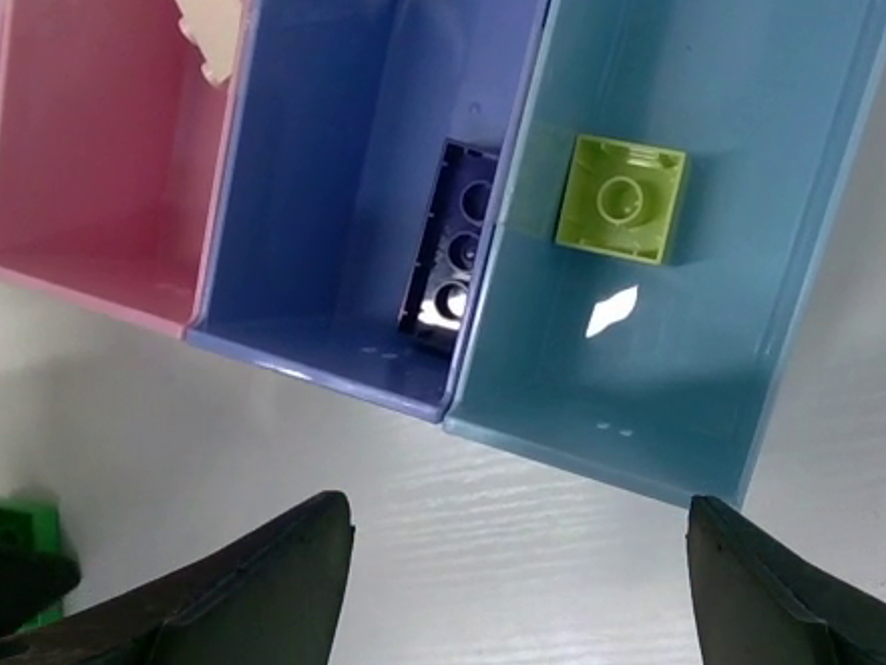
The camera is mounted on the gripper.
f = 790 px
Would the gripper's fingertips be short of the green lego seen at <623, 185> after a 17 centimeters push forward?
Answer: No
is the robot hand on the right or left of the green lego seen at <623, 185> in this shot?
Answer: Left
